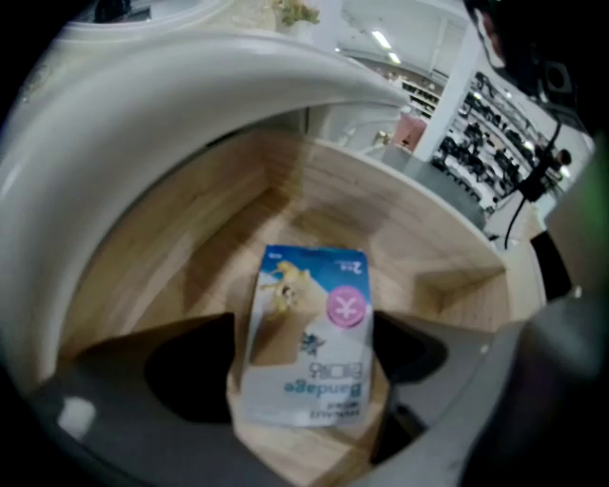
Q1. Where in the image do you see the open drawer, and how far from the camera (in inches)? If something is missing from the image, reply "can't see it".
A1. (x=382, y=210), 4.2 inches

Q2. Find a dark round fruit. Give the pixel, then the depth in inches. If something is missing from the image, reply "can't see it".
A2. can't see it

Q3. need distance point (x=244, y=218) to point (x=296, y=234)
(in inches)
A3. 2.4 inches.

